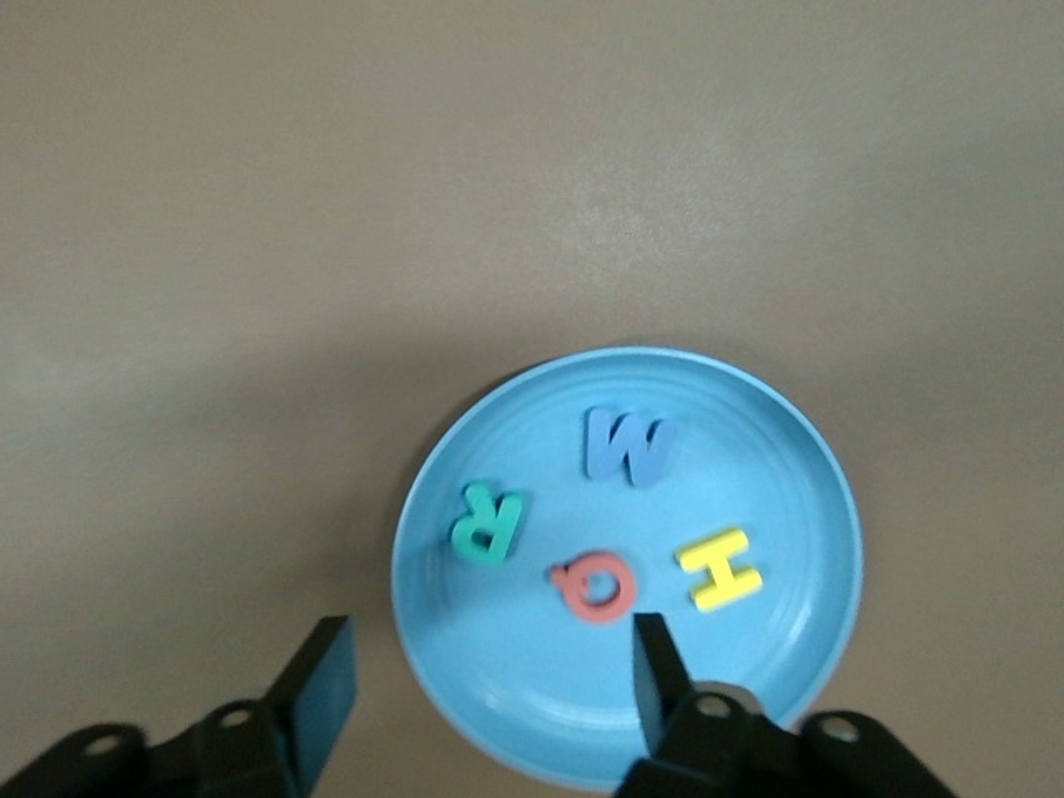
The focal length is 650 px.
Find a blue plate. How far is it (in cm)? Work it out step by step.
Location: (757, 482)
Opposite edges: (400, 639), (845, 480)
Size in pixels = sqrt((845 - 400)^2 + (639 - 480)^2) = 473 px
True size: about 19.7 cm
Depth = focal length * true size / size in pixels = 650 * 19.7 / 473 = 27.1 cm
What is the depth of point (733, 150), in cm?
26.8
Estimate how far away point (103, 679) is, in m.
0.298
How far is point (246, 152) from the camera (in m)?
0.263
